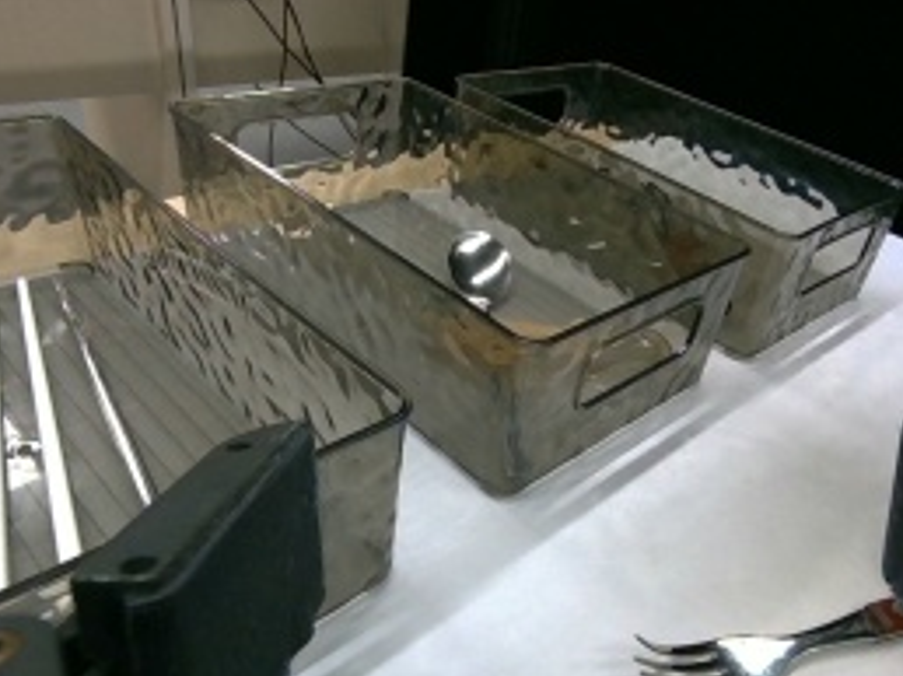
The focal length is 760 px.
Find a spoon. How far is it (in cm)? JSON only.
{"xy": [477, 257], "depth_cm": 41.0}
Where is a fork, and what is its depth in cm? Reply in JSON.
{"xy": [722, 670], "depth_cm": 25.7}
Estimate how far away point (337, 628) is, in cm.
24.7
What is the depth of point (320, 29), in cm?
144.5
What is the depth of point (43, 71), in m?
1.194
